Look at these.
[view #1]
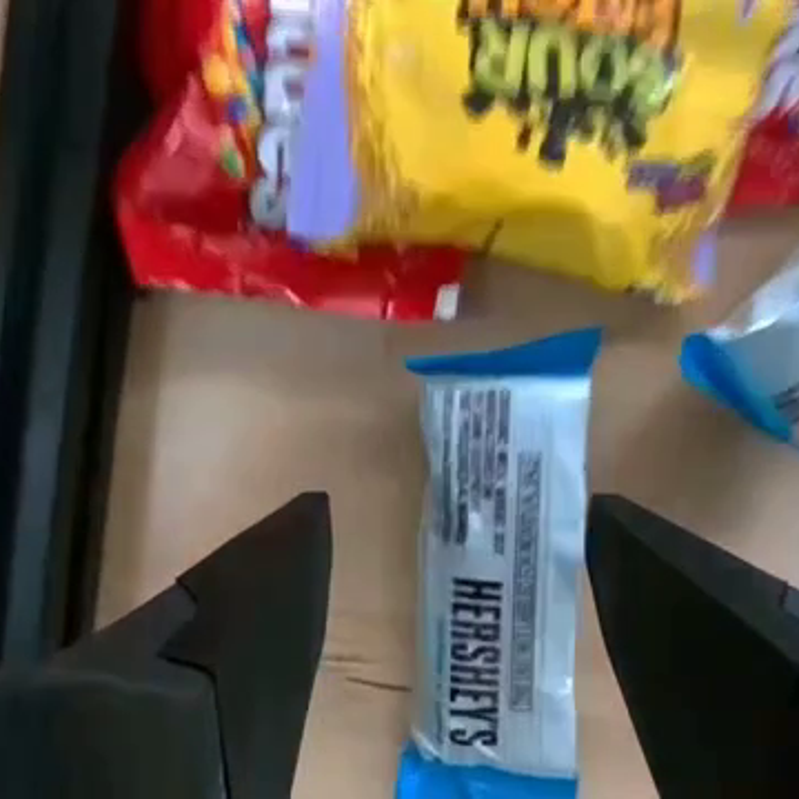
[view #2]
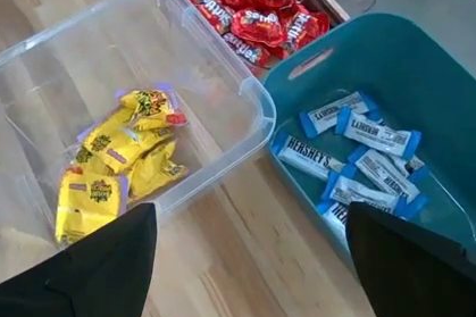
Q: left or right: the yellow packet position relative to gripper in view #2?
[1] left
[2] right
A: 1
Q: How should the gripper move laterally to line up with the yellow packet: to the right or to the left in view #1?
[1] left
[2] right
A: 2
